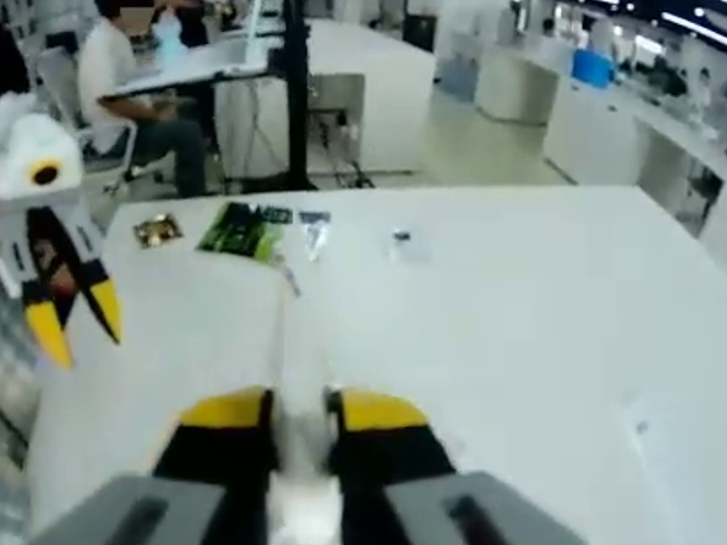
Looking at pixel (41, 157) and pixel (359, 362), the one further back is pixel (359, 362).
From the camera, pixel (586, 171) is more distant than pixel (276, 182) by 49.9 cm.
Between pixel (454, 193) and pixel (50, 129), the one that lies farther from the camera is pixel (454, 193).
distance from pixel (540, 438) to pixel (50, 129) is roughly 47.1 cm
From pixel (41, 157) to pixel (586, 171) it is 283.3 cm.
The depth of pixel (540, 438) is 29.0 cm.
